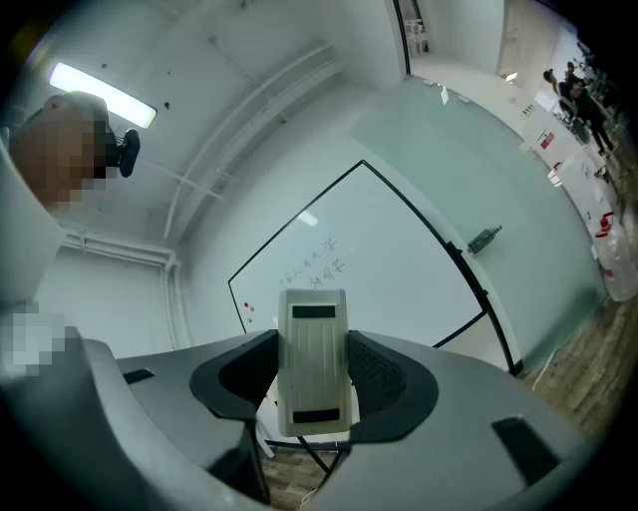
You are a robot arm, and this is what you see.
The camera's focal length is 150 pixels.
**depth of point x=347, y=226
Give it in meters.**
0.69 meters.

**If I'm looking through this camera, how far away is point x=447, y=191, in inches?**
25 inches.

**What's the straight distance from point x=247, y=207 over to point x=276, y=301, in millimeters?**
1297 millimeters.

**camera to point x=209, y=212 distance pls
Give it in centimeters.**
205 centimeters.

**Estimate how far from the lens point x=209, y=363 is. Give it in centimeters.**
5 centimeters.

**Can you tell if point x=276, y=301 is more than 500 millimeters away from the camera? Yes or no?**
Yes.

